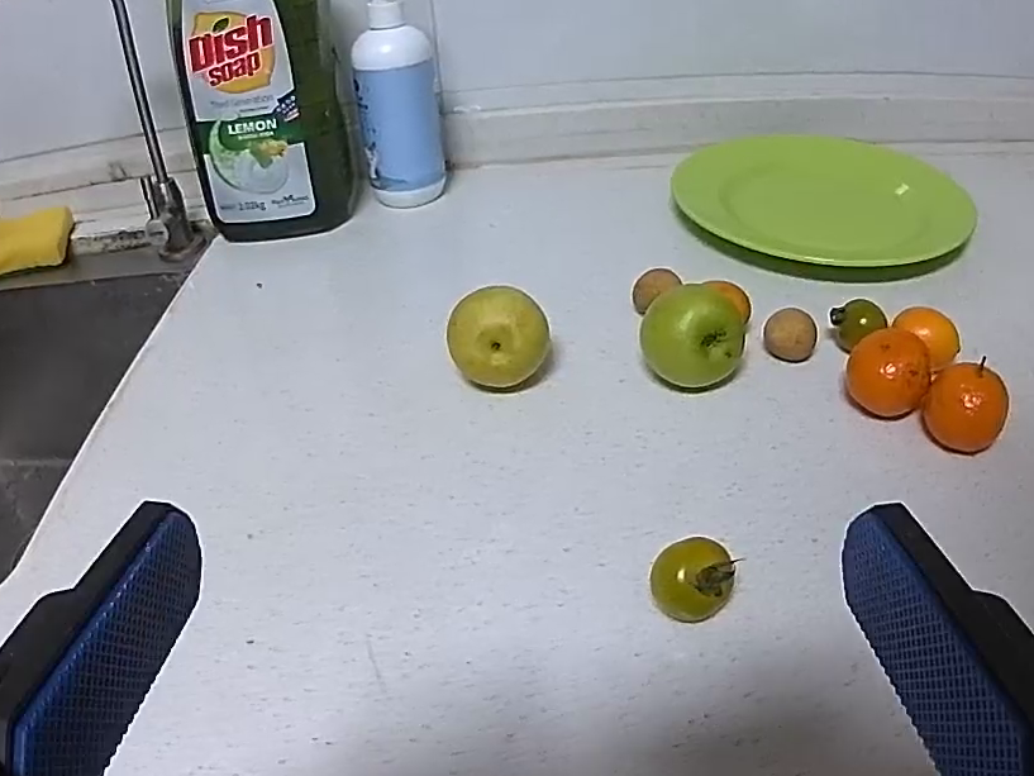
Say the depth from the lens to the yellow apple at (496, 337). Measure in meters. 0.368 m
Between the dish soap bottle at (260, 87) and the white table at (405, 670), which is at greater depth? the dish soap bottle
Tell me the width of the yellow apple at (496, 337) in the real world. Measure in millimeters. 50 mm
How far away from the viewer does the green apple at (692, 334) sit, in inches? 13.9 in
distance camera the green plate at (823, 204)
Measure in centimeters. 54.0 cm
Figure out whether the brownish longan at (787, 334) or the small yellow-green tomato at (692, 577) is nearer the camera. the small yellow-green tomato
